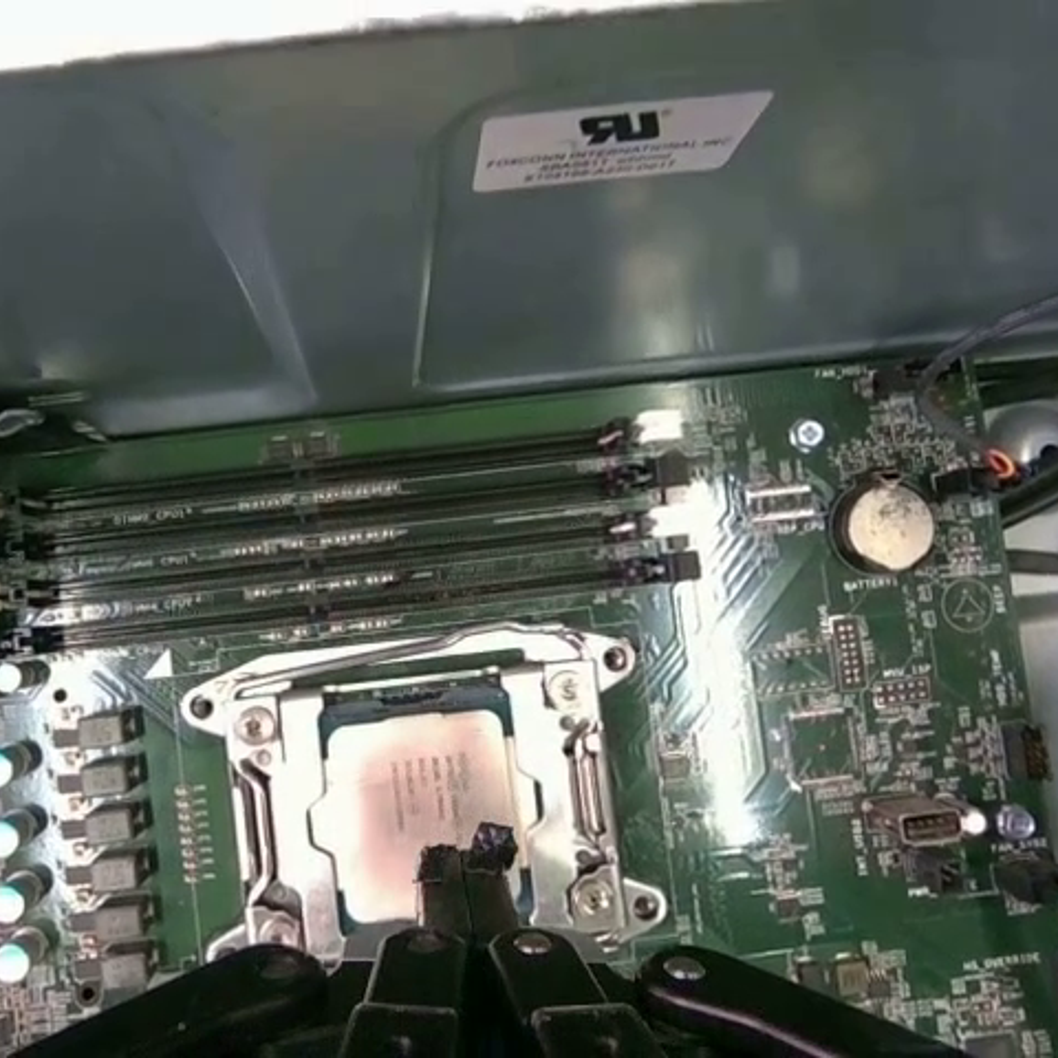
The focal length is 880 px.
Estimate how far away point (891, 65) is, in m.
0.086
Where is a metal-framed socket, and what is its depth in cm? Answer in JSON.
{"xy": [250, 803], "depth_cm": 19.4}
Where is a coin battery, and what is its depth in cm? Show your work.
Position in the image: (880, 523)
Endpoints: (827, 522), (935, 522)
Size in pixels = 935 - 827 = 108 px
Physical size ≈ 2.4 cm
Depth = focal length × physical size / size in pixels = 880 × 2.4 / 108 = 19.6 cm
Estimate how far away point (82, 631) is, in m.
0.199
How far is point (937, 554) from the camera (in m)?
0.206
